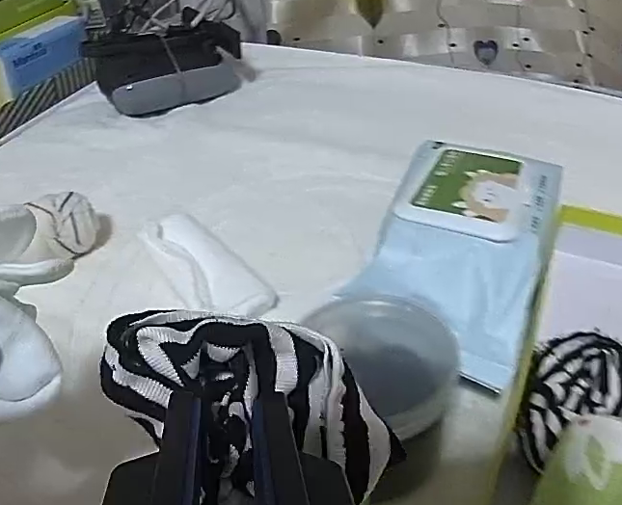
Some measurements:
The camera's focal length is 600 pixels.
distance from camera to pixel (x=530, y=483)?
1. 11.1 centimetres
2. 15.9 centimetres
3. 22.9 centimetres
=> 3
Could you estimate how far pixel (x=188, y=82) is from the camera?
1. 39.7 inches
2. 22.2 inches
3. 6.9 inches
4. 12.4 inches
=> 2
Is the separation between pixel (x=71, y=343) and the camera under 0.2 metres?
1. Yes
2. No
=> 2
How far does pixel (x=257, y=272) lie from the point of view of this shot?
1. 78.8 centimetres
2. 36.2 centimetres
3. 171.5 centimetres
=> 2
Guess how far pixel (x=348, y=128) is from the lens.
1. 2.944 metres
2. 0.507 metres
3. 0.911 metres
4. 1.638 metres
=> 2
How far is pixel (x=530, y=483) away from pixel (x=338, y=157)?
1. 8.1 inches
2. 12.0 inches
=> 2
